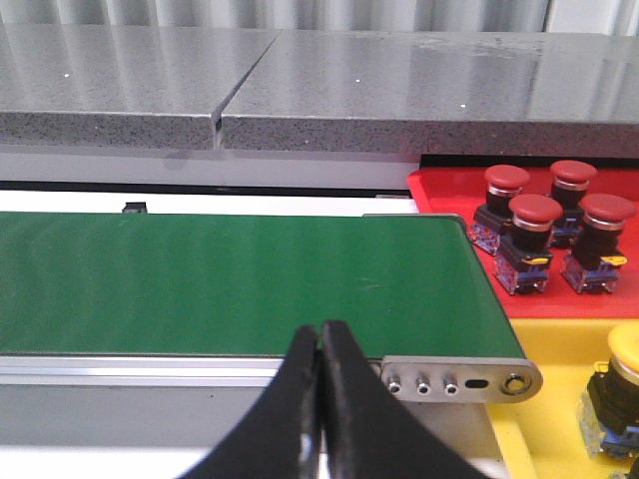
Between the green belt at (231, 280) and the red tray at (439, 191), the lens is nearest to the green belt.
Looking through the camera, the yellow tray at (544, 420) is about 30.1 centimeters away.
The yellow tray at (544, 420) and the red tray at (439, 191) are 29.4 centimeters apart.
